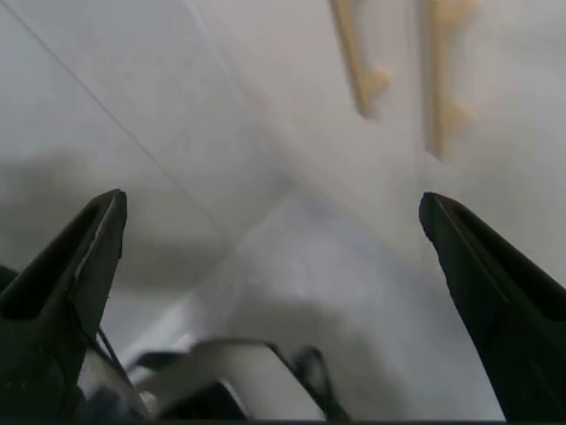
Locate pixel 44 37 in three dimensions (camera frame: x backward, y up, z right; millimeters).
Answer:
(-495, 235, -319)

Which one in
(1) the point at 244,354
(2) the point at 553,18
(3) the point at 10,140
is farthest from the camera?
(1) the point at 244,354

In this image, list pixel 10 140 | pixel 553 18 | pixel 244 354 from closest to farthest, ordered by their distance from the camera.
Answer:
pixel 553 18 → pixel 10 140 → pixel 244 354

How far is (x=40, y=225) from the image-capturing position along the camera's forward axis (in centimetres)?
65.6

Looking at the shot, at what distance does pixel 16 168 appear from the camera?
574 millimetres

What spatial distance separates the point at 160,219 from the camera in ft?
2.613

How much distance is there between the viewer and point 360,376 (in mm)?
786

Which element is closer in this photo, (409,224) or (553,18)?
(553,18)

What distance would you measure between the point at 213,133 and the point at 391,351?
0.546 metres

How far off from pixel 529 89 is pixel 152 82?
21.18 inches

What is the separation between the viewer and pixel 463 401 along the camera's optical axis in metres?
0.697

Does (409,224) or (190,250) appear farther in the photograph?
(190,250)

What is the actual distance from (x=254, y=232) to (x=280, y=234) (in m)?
0.067

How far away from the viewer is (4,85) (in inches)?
19.66

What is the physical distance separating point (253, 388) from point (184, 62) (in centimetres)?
59.8

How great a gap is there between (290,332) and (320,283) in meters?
0.129

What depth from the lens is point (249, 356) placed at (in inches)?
29.94

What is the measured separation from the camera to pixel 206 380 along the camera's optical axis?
0.750 metres

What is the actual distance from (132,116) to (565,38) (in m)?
0.584

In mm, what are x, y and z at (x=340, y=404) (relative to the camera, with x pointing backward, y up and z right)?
(-781, -378, 112)

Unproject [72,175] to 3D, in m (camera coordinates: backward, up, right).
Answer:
(-0.632, 0.063, -0.356)

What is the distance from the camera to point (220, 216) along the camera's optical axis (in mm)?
883
